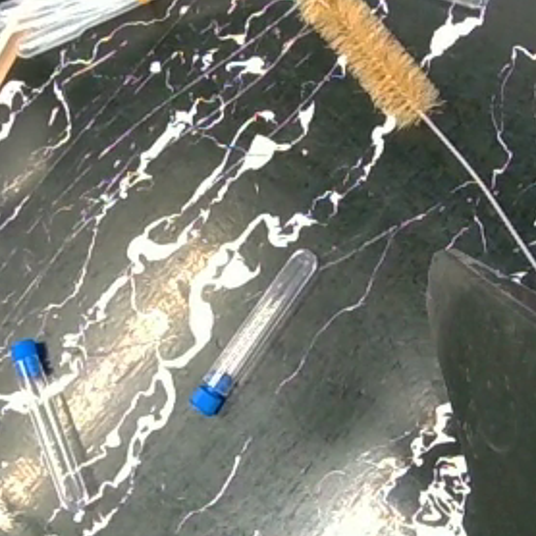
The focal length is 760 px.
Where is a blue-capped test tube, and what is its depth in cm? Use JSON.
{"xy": [278, 303], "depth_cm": 34.9}
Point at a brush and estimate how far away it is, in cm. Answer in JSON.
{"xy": [334, 6], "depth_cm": 37.1}
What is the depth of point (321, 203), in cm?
36.3
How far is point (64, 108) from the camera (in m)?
0.425
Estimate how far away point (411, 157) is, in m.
0.356
